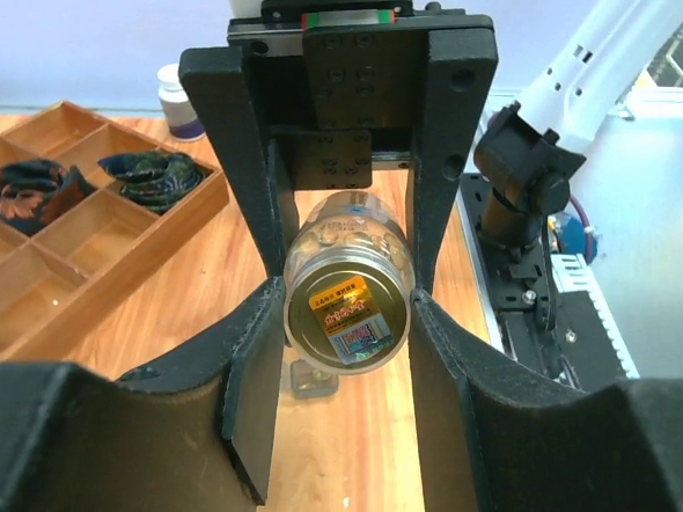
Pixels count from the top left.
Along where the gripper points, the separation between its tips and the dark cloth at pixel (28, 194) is 21.9 centimetres.
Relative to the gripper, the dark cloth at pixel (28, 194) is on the left.
